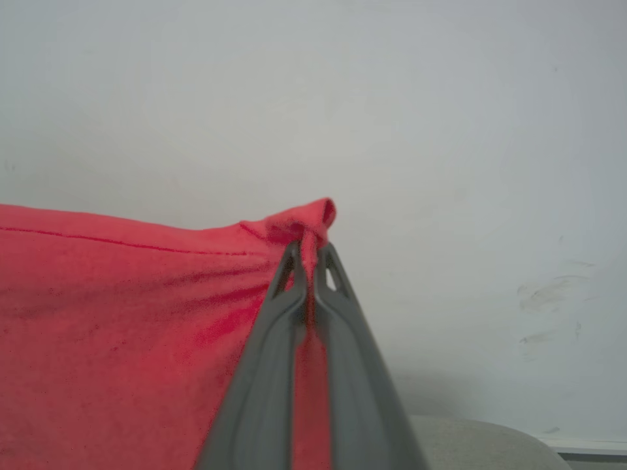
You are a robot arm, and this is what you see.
- Not the pixel distance, the real one: how far is the spot at [153, 62] from the pale wall at [477, 130]?
(a) 17 cm (b) 11 cm (c) 36 cm (d) 24 cm
- c
- How far does the camera sit from the spot at [492, 132]?
(a) 35 cm (b) 72 cm
- a
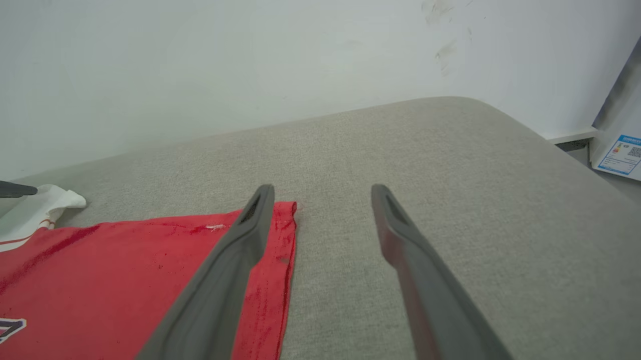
- Not the pixel distance, the real one: how far is the spot at [557, 66] from the spot at [228, 293]?
(a) 565 cm (b) 301 cm (c) 85 cm (d) 160 cm
- c
- How far does the camera sit from the spot at [228, 293]?
(a) 4 cm (b) 2 cm (c) 6 cm
- c
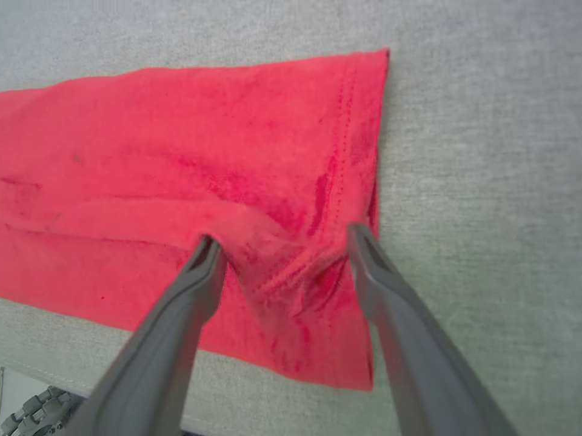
- Not the pixel distance, the real one: how far is the garment at [170, 140] from the spot at [330, 49]?
(a) 34 cm (b) 9 cm (c) 18 cm (d) 66 cm
- b
- How far does the camera sit from the garment at [170, 140]?
(a) 15 cm (b) 7 cm
- a
